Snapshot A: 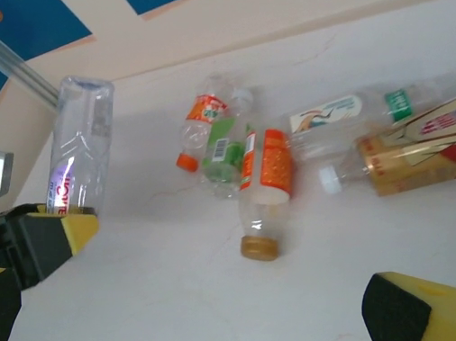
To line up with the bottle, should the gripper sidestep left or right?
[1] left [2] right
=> 1
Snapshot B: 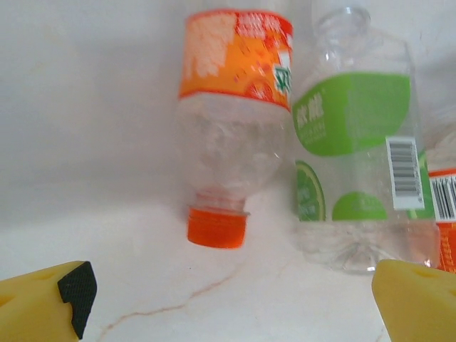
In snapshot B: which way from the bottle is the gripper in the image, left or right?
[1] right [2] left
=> 2
